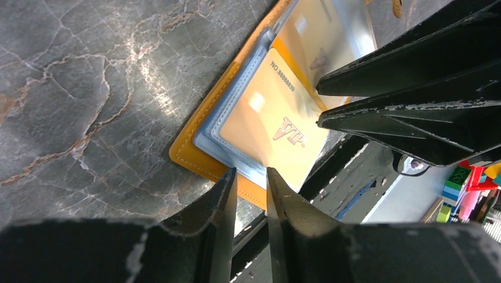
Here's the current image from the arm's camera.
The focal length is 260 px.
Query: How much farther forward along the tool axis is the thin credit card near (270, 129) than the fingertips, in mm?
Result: 21 millimeters forward.
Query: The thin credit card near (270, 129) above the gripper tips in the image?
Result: Yes.
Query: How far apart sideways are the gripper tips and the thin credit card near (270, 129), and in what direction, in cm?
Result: 1.1 centimeters to the right, more or less.
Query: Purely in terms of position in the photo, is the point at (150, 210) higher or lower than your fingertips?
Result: The point at (150, 210) is lower in the photo.
